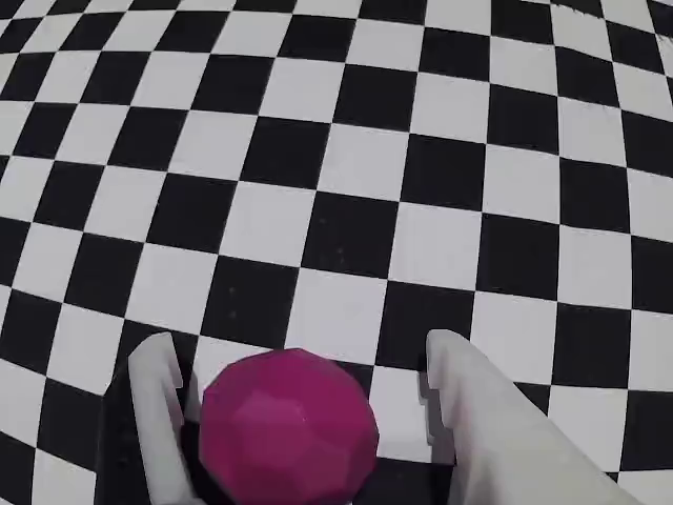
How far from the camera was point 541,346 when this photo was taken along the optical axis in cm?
12.6

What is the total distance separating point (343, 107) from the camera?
14.8 centimetres

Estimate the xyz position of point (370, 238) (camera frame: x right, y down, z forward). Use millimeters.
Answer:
(-2, -2, 135)

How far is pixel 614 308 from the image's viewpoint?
0.129 meters

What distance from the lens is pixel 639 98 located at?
6.05 inches

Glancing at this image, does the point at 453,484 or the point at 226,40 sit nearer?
the point at 453,484

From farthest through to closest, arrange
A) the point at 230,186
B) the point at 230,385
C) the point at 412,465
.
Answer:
the point at 230,186 → the point at 412,465 → the point at 230,385

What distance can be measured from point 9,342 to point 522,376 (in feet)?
0.427

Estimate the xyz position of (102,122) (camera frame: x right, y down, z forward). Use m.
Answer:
(-0.079, -0.036, 0.145)

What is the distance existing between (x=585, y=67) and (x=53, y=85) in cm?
16.7

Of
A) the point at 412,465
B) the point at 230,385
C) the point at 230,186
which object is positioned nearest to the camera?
the point at 230,385

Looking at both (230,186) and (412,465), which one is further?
(230,186)

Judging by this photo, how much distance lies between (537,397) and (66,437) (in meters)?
0.113

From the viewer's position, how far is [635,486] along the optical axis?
113 mm

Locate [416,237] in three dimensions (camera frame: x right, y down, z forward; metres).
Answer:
(0.009, -0.003, 0.135)

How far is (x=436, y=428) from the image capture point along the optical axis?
11.9 cm

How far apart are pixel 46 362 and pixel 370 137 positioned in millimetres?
103

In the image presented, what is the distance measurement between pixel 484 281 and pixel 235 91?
83 millimetres

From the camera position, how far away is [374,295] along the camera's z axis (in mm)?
130

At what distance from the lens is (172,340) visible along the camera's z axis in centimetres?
12.4

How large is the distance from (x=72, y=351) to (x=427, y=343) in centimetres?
8.6

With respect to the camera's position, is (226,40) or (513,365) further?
(226,40)

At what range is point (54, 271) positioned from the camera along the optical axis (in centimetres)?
12.8
